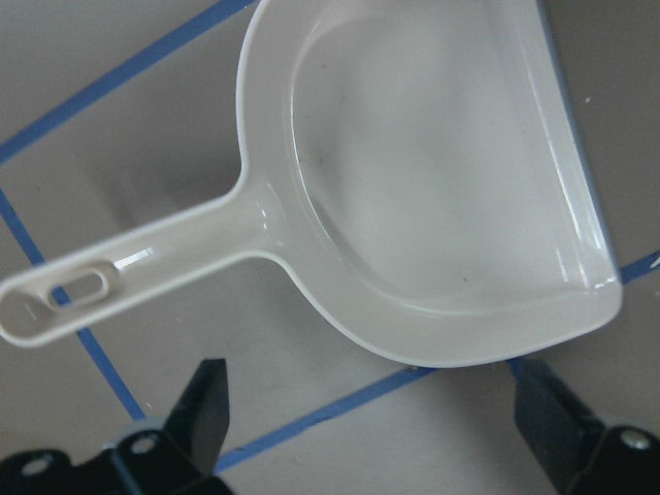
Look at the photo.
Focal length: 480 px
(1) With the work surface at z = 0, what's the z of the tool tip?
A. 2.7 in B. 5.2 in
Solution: B. 5.2 in
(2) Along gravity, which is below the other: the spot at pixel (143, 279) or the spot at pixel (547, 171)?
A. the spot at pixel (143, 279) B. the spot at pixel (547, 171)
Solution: B. the spot at pixel (547, 171)
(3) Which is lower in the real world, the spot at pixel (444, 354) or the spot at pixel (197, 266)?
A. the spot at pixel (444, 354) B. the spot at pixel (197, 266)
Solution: A. the spot at pixel (444, 354)
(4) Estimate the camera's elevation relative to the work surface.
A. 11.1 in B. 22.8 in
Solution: A. 11.1 in
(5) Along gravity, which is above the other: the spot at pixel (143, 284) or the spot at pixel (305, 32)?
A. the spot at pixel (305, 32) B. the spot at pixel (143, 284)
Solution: B. the spot at pixel (143, 284)
